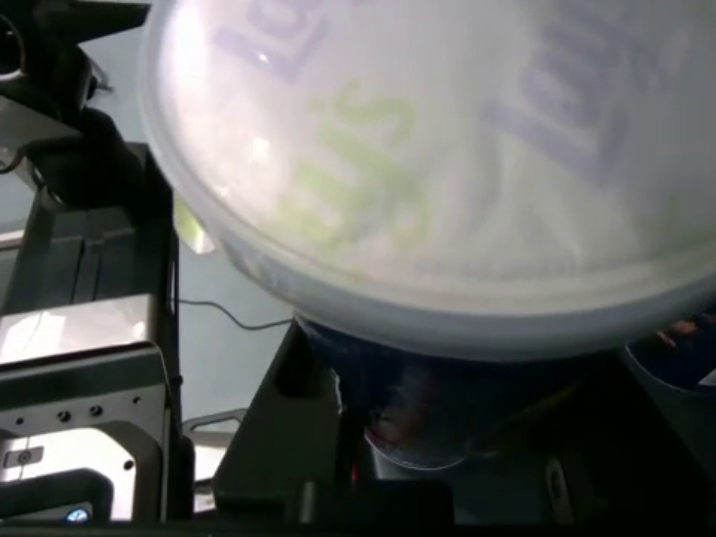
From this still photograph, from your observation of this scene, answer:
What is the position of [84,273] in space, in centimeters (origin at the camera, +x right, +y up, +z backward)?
(-26.2, -0.5, -48.5)

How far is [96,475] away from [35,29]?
340 mm

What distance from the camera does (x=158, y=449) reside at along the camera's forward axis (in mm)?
414

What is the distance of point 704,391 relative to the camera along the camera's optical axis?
22.9 centimetres

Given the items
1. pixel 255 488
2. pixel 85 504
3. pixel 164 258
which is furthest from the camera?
pixel 164 258

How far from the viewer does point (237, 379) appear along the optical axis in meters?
1.258

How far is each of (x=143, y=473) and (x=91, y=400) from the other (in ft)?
0.303

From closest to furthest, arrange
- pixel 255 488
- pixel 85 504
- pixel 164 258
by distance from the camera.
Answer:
pixel 255 488 → pixel 85 504 → pixel 164 258

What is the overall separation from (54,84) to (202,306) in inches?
40.33

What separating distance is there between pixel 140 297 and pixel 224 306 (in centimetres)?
94.8

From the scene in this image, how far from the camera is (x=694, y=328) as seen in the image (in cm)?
19.9

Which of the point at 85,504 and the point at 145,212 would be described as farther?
the point at 145,212

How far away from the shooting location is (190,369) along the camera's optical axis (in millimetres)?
1289

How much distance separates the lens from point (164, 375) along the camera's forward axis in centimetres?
44.9

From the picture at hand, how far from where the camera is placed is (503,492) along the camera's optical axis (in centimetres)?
22.3

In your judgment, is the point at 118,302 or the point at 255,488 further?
the point at 118,302

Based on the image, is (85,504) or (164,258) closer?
(85,504)

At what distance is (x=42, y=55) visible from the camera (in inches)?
15.72

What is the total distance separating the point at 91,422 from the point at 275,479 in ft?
1.406

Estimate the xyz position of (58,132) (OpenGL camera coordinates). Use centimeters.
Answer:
(-26.5, 12.2, -45.0)

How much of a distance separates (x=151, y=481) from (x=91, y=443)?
0.196ft

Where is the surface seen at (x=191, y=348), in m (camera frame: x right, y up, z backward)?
(-0.438, -0.211, -1.323)

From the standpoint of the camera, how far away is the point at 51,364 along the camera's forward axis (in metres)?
0.437
